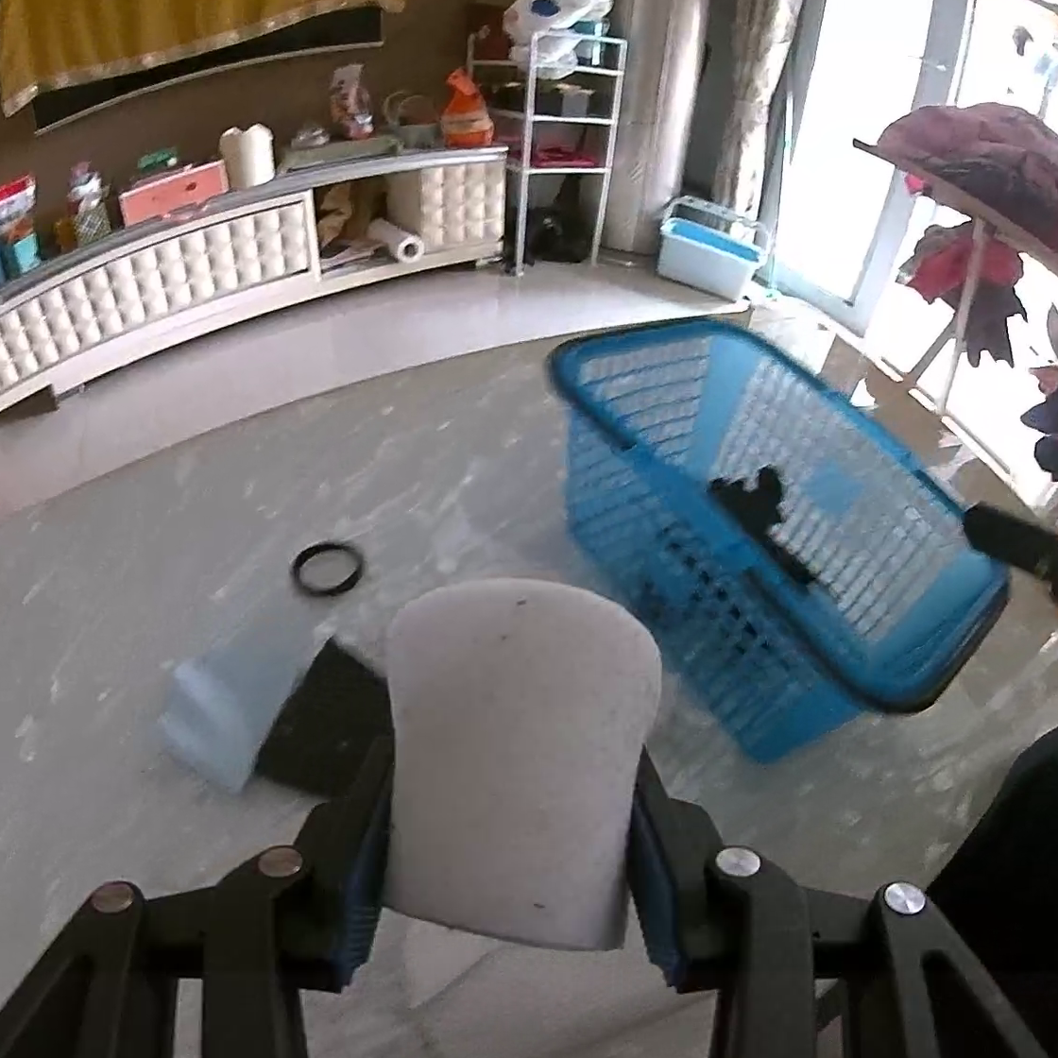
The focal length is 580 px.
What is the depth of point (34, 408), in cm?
112.9
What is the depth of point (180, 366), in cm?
121.4
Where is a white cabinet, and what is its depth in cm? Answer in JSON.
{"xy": [165, 278], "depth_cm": 107.6}
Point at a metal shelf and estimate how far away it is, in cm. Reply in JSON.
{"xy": [558, 145], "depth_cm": 136.1}
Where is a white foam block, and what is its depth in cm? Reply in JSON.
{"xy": [519, 751], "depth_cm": 9.2}
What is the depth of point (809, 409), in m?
0.318
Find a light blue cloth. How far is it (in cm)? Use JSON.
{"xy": [222, 712], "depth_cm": 29.0}
